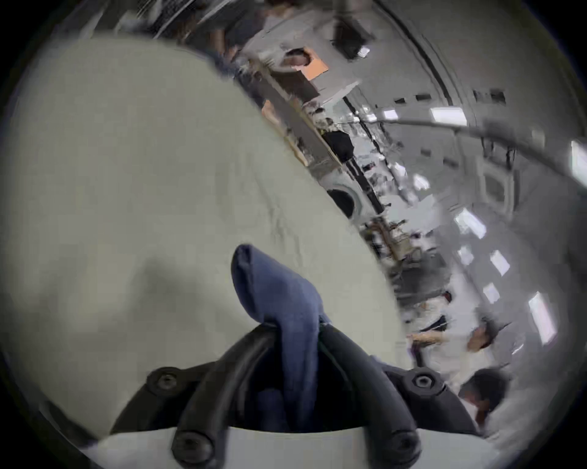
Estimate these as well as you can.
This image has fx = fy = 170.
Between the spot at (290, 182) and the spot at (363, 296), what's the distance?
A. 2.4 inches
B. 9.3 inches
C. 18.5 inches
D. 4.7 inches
C
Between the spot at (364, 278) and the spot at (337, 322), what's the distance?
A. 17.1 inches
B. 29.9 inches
A
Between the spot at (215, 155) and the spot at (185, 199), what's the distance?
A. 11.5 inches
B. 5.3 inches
B
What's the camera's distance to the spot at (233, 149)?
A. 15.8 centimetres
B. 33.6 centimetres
B
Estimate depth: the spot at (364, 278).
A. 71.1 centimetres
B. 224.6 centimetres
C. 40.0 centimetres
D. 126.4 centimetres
A
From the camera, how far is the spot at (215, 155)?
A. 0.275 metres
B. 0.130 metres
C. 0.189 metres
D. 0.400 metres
A
